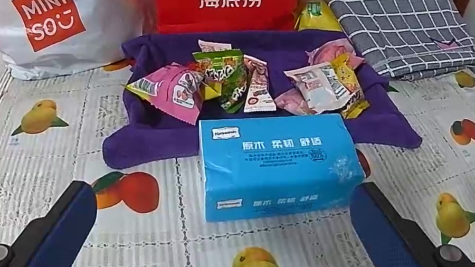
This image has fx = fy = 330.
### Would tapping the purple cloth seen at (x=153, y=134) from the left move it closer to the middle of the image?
Yes

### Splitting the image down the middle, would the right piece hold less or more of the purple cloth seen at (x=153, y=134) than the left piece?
Less

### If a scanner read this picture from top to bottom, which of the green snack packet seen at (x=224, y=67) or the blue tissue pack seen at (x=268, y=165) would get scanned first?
The green snack packet

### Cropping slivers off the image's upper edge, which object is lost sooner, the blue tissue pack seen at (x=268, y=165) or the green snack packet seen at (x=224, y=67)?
The green snack packet

